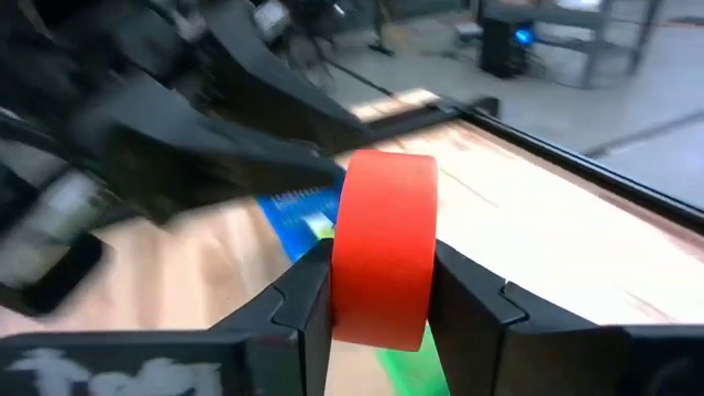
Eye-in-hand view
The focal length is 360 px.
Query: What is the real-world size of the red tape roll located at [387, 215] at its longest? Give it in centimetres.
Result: 5.3 cm
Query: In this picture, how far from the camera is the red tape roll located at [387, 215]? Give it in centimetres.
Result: 8.9 cm
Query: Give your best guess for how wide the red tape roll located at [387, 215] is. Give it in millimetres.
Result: 24 mm
